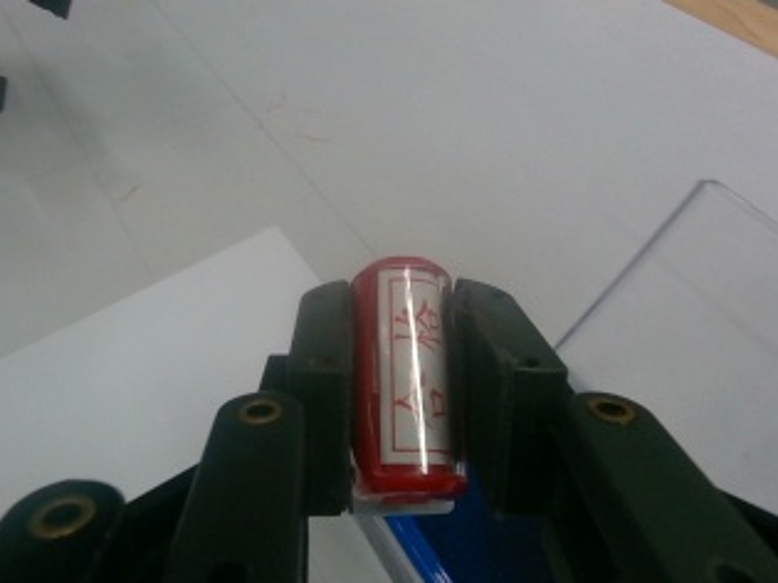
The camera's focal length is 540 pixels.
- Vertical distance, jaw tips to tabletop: 10.1 cm
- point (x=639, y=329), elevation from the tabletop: 0.0 cm
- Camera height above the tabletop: 19.8 cm
